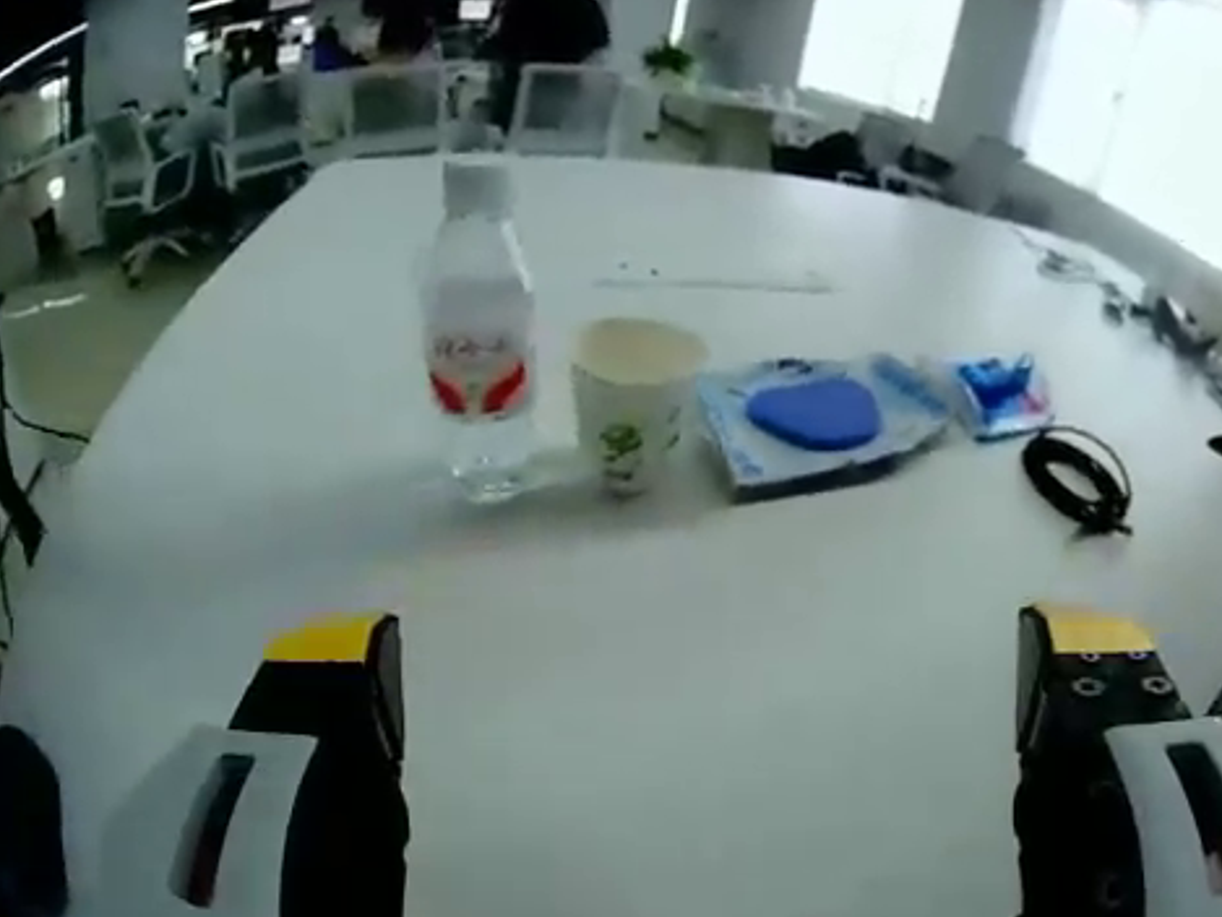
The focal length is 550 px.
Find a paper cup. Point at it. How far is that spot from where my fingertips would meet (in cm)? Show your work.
Where the fingertips would meet: at (680, 598), depth: about 12.4 cm
Paper cup: at (634, 366), depth: about 29.0 cm
Forward = object depth - fingertip depth = 29.0 - 12.4 = 16.6 cm
Right of the fingertips: about -2.7 cm
Down from the fingertips: about -6.1 cm
Distance = sqrt(forward^2 + right^2 + down^2) = sqrt(16.6^2 + (-2.7)^2 + (-6.1)^2) = 17.9 cm
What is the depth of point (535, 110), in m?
1.95
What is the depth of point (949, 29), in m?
2.61
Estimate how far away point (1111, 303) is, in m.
0.93
